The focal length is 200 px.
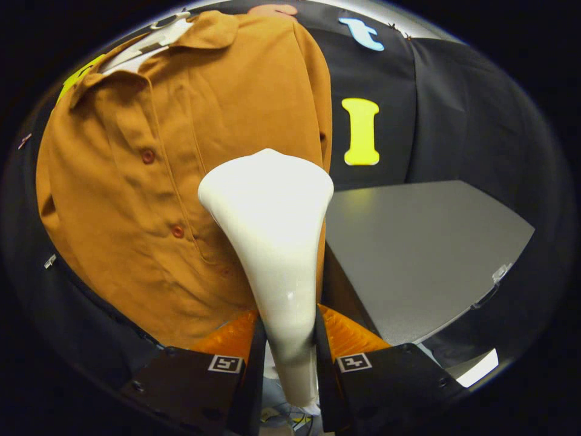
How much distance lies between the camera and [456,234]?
0.752 ft

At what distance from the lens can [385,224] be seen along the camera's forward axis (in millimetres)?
268

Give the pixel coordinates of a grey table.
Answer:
[419,248]

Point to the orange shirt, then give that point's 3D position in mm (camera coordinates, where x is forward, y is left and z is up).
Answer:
(141, 181), at (156, 151, 44)

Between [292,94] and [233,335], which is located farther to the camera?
[292,94]

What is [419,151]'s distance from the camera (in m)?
0.766

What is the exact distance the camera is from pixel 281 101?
16.3 centimetres

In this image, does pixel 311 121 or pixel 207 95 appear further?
pixel 311 121

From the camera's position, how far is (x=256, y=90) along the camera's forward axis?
5.98 inches

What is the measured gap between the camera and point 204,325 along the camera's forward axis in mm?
256

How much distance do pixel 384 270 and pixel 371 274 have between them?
17mm

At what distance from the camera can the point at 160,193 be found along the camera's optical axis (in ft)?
0.553

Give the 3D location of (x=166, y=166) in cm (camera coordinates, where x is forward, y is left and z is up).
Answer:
(15.9, 11.9, 5.8)

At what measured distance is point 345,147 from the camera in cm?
69.5

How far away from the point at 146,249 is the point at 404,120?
1.007 meters

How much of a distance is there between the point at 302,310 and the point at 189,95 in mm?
227

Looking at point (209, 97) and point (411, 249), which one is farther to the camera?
point (411, 249)

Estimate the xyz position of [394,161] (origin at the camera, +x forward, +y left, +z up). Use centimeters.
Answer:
(80.0, -48.1, 30.8)

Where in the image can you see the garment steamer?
(269,218)

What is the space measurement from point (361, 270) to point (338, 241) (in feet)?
0.196

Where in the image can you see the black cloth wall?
(443, 109)
